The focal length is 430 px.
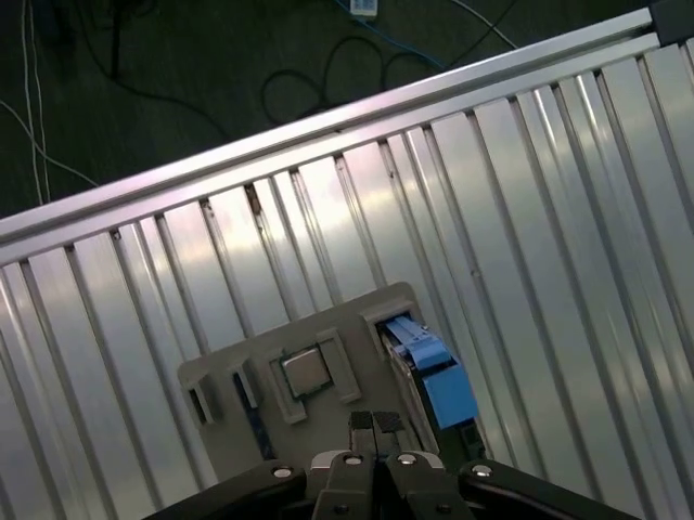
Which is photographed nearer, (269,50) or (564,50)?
(564,50)

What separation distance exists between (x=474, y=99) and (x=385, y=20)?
99.4 centimetres

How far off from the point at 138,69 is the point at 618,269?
1265 millimetres

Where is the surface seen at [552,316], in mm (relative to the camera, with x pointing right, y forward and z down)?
(178, 368, 43)

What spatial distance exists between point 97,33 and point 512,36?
1.164m

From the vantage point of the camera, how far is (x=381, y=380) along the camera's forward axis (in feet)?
1.167

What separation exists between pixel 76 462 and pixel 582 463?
0.433 meters

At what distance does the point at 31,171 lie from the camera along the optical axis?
3.860 feet

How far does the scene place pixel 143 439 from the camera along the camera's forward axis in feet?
1.178

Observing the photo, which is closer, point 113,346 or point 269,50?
point 113,346

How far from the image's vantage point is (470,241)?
367mm

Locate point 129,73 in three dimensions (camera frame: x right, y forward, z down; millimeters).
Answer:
(-596, 1174, -535)

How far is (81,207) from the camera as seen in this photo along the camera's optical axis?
0.356 meters

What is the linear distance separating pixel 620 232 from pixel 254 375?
337 millimetres

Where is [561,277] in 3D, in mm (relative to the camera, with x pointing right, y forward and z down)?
(186, 369, 10)

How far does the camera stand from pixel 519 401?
0.369m

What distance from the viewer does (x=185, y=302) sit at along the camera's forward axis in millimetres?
363

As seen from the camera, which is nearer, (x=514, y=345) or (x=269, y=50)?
(x=514, y=345)

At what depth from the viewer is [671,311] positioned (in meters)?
0.372

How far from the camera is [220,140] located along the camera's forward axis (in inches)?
46.49

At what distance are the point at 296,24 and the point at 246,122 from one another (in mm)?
308
